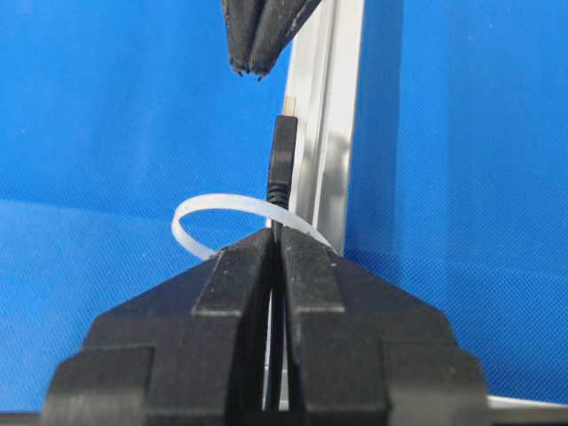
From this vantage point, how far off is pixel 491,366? About 0.22 meters.
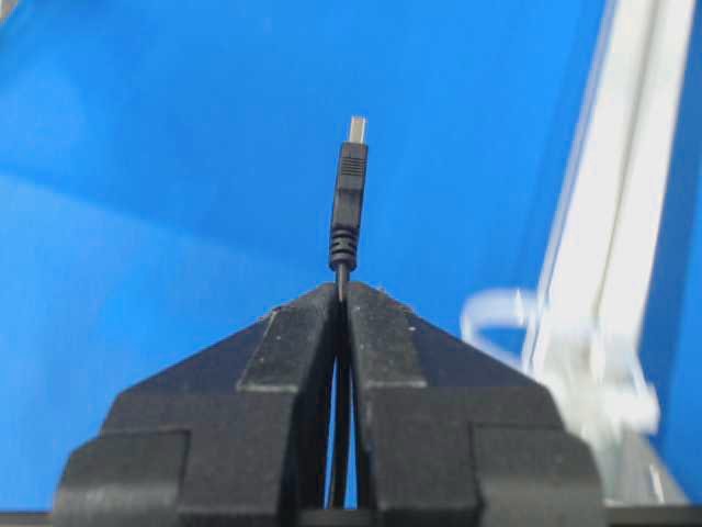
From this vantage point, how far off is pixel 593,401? About 0.20 meters.
